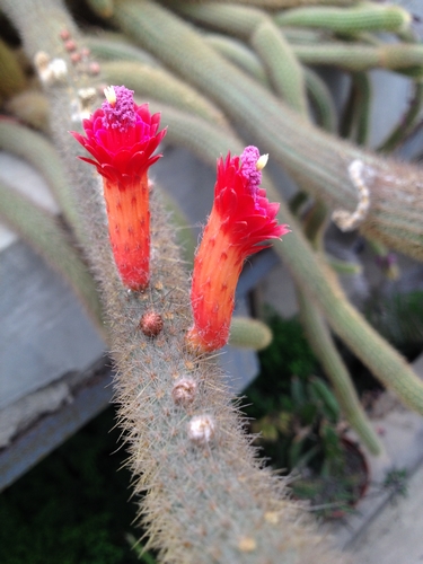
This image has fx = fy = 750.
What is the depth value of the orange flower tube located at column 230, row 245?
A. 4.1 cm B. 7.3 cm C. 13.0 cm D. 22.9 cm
D.
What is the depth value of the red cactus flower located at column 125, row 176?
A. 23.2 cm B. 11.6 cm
A.
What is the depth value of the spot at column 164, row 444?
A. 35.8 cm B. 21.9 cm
B.
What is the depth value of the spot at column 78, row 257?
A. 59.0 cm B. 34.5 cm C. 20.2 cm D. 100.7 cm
B.
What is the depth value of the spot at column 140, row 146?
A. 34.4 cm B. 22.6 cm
B.
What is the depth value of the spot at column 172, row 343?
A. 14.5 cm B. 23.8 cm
B.
